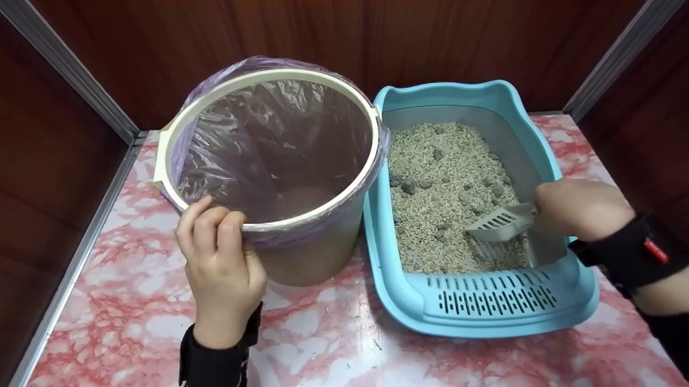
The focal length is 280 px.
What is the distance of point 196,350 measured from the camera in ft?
0.911

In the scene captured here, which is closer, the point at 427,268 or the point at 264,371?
the point at 264,371

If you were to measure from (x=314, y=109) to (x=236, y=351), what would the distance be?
0.318 metres

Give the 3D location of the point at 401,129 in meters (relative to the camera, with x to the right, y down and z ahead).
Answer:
(0.148, -0.157, 0.674)

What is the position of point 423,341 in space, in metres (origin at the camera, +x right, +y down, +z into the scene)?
(0.137, 0.237, 0.462)

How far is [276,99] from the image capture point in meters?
0.425

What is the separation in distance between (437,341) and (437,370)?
0.042 m

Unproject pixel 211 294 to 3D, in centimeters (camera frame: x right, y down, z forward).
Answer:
(-12.2, 9.4, 27.1)

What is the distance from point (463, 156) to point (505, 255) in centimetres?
22.7

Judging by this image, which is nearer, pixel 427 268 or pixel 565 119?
pixel 427 268

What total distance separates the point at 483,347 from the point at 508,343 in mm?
42

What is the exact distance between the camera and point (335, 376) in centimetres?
44.0

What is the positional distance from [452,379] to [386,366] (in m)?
0.101

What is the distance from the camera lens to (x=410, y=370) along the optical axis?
439 millimetres

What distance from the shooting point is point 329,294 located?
50.7cm

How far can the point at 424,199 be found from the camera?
0.568m

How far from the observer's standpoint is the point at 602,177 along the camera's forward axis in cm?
62.1

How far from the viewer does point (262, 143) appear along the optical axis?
1.550ft

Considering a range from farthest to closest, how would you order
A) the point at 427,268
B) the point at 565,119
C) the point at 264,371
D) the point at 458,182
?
1. the point at 565,119
2. the point at 458,182
3. the point at 427,268
4. the point at 264,371

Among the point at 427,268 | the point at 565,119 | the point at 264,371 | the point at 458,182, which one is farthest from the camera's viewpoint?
the point at 565,119

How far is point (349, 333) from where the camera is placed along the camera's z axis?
0.471 meters

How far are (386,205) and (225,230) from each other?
10.19 inches
